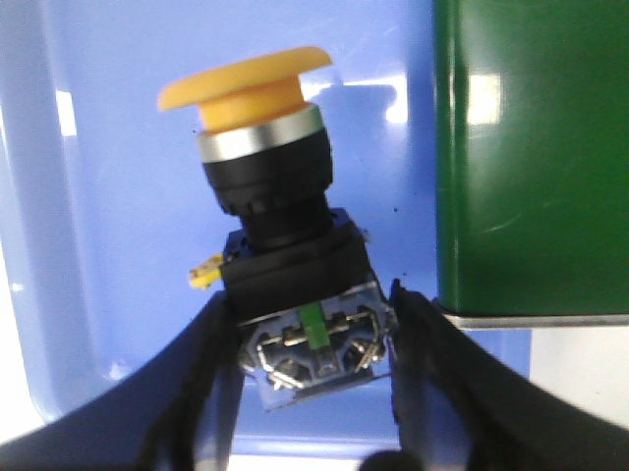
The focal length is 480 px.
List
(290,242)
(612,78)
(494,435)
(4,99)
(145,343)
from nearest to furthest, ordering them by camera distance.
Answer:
(494,435) → (290,242) → (612,78) → (4,99) → (145,343)

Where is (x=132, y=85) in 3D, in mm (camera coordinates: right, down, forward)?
(-94, -66, 249)

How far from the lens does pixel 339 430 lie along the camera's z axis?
0.269 meters

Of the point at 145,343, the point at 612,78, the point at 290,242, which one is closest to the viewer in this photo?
the point at 290,242

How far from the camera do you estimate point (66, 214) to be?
0.264 meters

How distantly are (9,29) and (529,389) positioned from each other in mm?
262

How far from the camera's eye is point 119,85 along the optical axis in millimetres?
250

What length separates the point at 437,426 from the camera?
9.1 centimetres

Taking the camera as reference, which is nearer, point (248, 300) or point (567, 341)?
point (248, 300)

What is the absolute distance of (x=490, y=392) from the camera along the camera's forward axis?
0.253 ft

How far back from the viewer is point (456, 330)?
99mm

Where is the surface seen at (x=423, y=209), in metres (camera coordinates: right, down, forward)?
(0.056, -0.002, 0.249)

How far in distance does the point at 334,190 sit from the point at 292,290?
14.4cm

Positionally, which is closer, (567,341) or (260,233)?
(260,233)

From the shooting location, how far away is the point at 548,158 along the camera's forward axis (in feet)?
0.583

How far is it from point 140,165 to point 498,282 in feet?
0.614

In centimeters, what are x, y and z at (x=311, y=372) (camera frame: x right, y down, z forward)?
(-0.1, 3.8, 11.6)

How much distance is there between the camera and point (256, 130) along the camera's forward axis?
0.338 feet

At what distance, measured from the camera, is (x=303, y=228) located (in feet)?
0.369

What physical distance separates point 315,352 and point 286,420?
177 millimetres

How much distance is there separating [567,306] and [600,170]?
0.175 ft

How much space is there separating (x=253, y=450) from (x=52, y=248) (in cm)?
15.6

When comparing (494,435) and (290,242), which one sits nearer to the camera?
(494,435)
